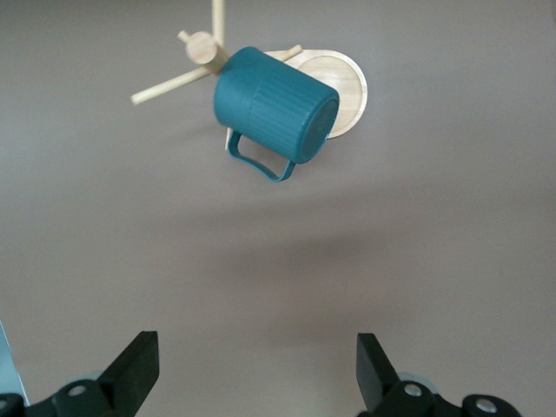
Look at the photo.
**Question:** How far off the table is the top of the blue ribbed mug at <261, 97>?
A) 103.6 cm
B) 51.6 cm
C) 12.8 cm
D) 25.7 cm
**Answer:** D

